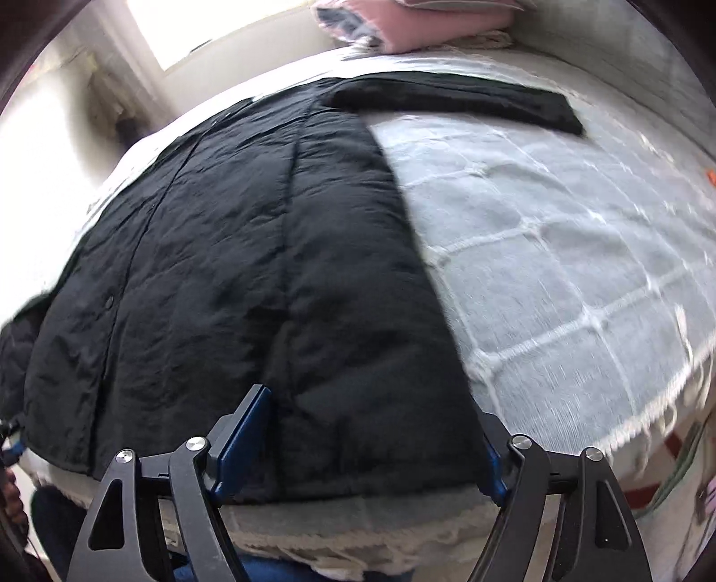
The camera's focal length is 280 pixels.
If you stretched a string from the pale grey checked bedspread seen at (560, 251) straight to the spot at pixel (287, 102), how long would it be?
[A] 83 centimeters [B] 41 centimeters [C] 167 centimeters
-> B
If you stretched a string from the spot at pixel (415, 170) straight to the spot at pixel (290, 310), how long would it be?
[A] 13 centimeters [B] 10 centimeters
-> A
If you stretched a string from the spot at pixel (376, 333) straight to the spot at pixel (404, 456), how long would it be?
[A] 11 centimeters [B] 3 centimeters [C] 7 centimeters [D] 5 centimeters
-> D
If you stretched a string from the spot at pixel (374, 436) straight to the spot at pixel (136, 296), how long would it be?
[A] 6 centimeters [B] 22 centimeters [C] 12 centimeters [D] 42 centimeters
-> B
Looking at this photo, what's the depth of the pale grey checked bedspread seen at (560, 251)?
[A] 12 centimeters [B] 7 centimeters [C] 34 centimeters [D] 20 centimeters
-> A
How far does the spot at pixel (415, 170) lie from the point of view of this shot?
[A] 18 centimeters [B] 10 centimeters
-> A
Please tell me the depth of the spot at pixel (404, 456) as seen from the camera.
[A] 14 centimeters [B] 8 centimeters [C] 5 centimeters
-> B
